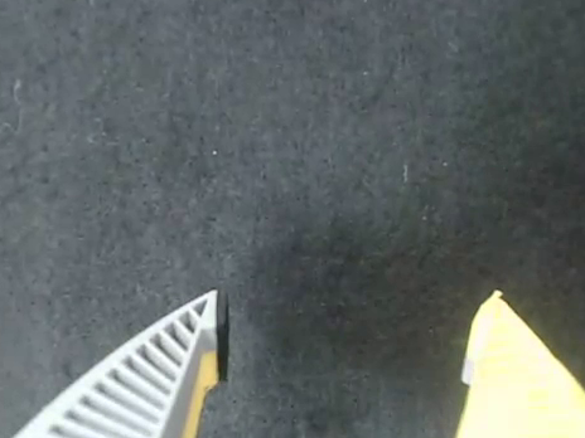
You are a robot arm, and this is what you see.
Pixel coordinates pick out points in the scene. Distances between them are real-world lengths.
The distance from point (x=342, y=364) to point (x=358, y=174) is 4.6 cm.
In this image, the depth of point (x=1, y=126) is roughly 14.1 cm.
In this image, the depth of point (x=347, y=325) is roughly 13.9 cm.
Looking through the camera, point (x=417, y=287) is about 13.8 cm away.
